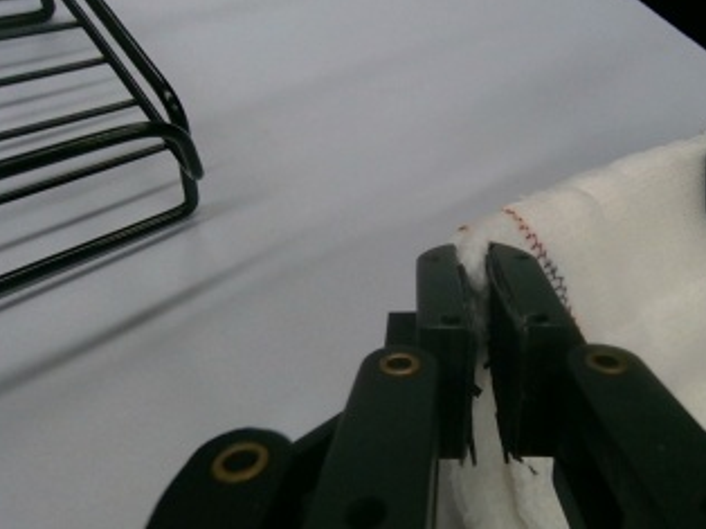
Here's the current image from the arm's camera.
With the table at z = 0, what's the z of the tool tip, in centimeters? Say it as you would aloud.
Four centimetres.

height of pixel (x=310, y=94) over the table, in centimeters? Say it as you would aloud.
Zero centimetres.

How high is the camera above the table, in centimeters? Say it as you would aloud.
Fourteen centimetres.

